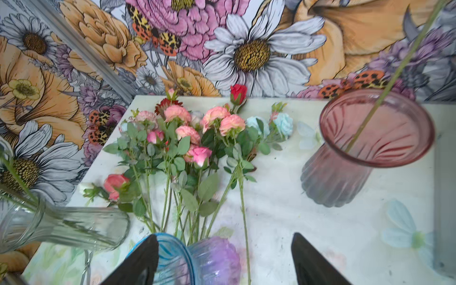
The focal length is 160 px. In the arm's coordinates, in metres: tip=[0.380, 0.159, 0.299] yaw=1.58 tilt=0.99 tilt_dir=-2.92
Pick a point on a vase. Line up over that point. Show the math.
Vase: at (395, 140)
Where the gripper would land: (267, 241)
Gap right in the image ≈ 0.168 m
Gap up in the image ≈ 0.093 m
Image right, in the arm's axes = (cos(yaw), sin(yaw)) = (cos(1.58), sin(1.58)) = (-0.009, 1.000)
Image up, in the arm's axes = (-sin(yaw), cos(yaw)) = (-1.000, -0.009)
Move = gap right × image right + gap up × image up = 0.168 × (-0.009, 1.000) + 0.093 × (-1.000, -0.009) = (-0.095, 0.167) m
New position = tip + move = (0.380, 0.159) + (-0.095, 0.167) = (0.285, 0.326) m
Length of the move = √((-0.095)² + 0.167²) = 0.192 m
Lined up before moving (within 0.02 m)? 0.192 ≥ 0.02, so no
